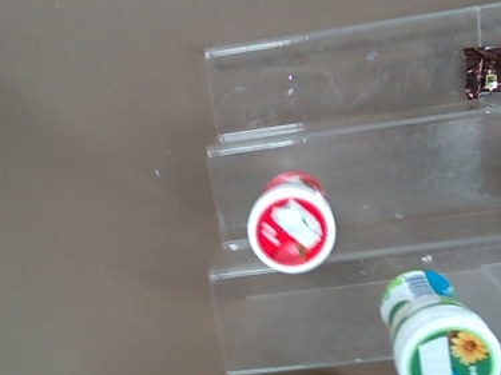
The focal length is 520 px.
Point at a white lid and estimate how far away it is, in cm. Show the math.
Location: (291, 223)
Endpoints: (291, 183), (291, 272)
Size in the image = 272 − 183 = 89 px
Real size ≈ 5.7 cm
Depth = focal length × real size / size in the image = 520 × 5.7 / 89 = 33.3 cm
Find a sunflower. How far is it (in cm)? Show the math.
Location: (470, 350)
Endpoints: (453, 336), (483, 360)
Size in the image = √((483 − 453)² + (360 − 336)²) = 38 px
Real size ≈ 2.0 cm
Depth = focal length × real size / size in the image = 520 × 2.0 / 38 = 27.4 cm
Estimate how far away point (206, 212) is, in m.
0.498
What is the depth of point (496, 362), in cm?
26.9
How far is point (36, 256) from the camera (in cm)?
51.7
